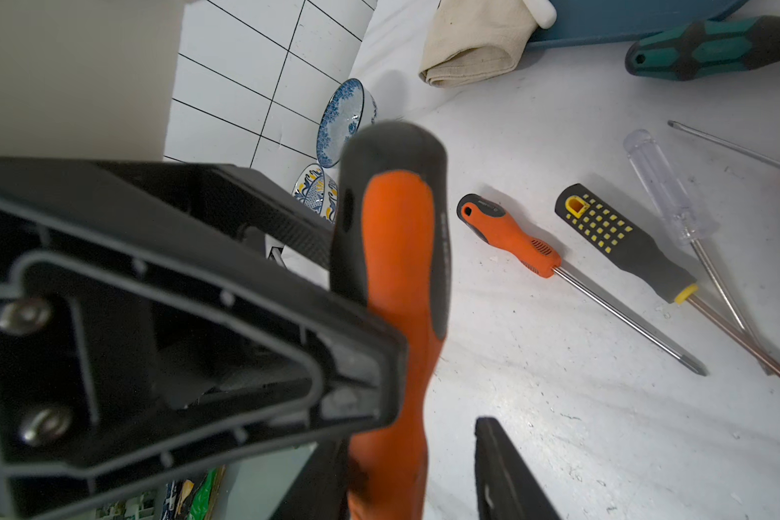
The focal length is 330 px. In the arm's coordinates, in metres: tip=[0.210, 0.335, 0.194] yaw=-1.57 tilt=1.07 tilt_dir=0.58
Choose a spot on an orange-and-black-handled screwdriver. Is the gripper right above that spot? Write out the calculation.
Orange-and-black-handled screwdriver: pixel (484, 217)
Going straight down, the gripper lands at: (414, 436)
Error right in the image ≈ -0.064 m (measured in the arm's xy plane; from this camera angle, the point appears right of the landing spot)
Error up in the image ≈ 0.136 m
Image right, in the arm's axes = (cos(yaw), sin(yaw)) = (cos(-1.57), sin(-1.57)) = (0.001, -1.000)
Image up, in the arm's axes = (-sin(yaw), cos(yaw)) = (1.000, 0.001)
Move = error right · image right + error up · image up = -0.064 · (0.001, -1.000) + 0.136 · (1.000, 0.001) = (0.136, 0.064) m
New position = tip + move = (0.210, 0.335) + (0.136, 0.064) = (0.346, 0.399) m
Length of the move = √(0.136² + 0.064²) = 0.150 m
Lined up (within 0.02 m)? 0.150 ≥ 0.02, so no
